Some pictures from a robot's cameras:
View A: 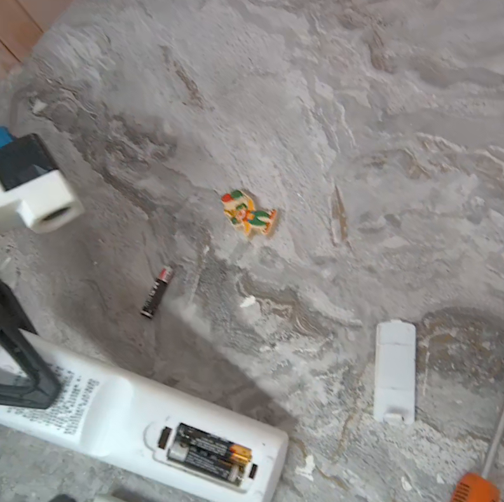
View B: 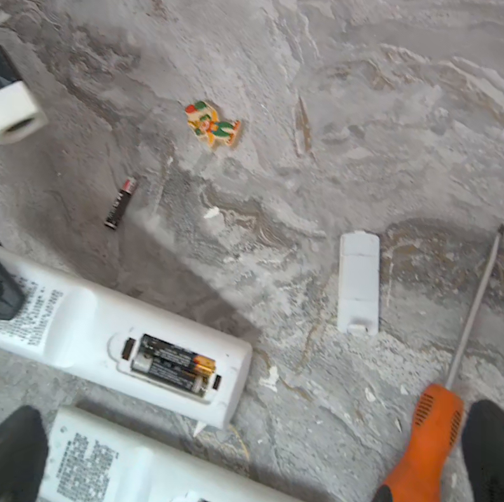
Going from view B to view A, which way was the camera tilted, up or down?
Up

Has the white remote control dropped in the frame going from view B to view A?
Yes

